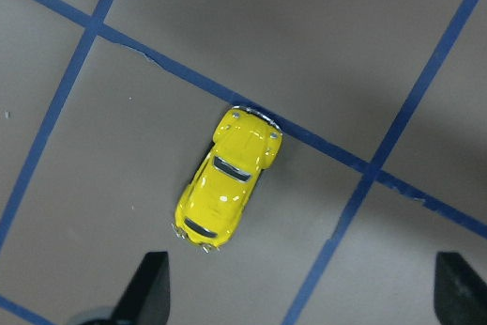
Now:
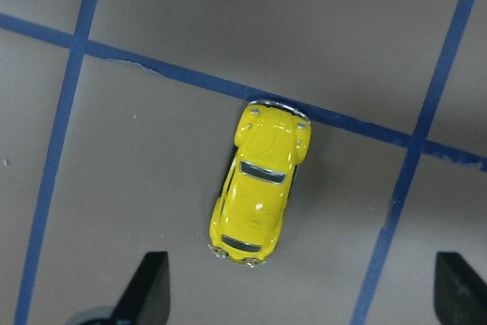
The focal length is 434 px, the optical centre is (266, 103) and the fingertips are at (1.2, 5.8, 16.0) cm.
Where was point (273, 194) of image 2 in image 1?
[237, 190]
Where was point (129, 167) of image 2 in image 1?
[116, 142]
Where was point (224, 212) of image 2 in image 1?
[191, 198]
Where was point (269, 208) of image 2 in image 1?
[231, 201]
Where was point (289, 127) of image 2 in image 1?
[263, 134]
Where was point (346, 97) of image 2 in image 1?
[318, 119]
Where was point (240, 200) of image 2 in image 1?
[207, 190]
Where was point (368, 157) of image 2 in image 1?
[327, 174]
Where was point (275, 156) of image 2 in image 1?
[245, 157]
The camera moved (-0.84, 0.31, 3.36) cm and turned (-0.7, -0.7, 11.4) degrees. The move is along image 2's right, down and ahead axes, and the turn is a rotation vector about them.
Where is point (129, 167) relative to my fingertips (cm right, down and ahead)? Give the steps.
Same point in image 1: (116, 142)
Lens distortion: small
Without the rotation = (116, 142) rotated by (0.7, 0.7, -11.4) degrees = (132, 165)
Parallax in x = 132 - 129 = 3 px, too small to triangulate
Estimated depth ≈ 28.0 cm
Right of the camera = (x - centre x) × depth / focal length = (129 - 266) × 28.0 / 434 = -8.8 cm
Down from the camera = (y - centre y) × depth / focal length = (167 - 103) × 28.0 / 434 = 4.1 cm
Offset = (right, down, depth) - fingertips = (-8.8, 4.1, 28.0) - (1.2, 5.8, 16.0) = (-10.0, -1.7, 12.0) cm
Is that point where the fingertips would close? no
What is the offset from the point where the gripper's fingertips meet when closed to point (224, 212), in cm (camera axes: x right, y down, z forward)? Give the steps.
Same point in image 1: (191, 198)
Lens distortion: small
Without the rotation = (191, 198) rotated by (0.7, 0.7, -11.4) degrees = (216, 205)
Parallax in x = 216 - 224 = -8 px, too small to triangulate
Estimated depth ≈ 25.8 cm
Right of the camera = (x - centre x) × depth / focal length = (224 - 266) × 25.8 / 434 = -2.5 cm
Down from the camera = (y - centre y) × depth / focal length = (212 - 103) × 25.8 / 434 = 6.5 cm
Offset = (right, down, depth) - fingertips = (-2.5, 6.5, 25.8) - (1.2, 5.8, 16.0) = (-3.7, 0.7, 9.8) cm
Is that point where the fingertips would close? no
